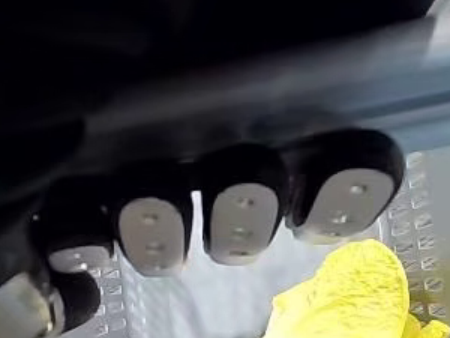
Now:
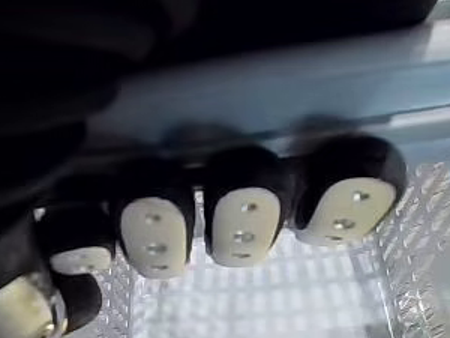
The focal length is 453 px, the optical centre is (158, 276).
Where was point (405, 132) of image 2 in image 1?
on the gripper
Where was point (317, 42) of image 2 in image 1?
on the gripper
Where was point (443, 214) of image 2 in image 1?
hidden
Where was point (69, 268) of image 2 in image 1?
on the gripper
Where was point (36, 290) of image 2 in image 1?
on the gripper
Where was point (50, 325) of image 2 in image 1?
on the gripper
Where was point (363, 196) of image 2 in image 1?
on the gripper
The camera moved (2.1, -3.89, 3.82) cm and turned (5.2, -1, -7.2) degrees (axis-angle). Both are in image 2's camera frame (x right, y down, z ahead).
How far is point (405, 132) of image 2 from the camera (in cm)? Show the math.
Same point in image 1: it moves with the camera, so can't triangulate
Estimated depth ≈ 8.5 cm
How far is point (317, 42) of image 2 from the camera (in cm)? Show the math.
Same point in image 1: it moves with the camera, so can't triangulate
Estimated depth ≈ 7.2 cm
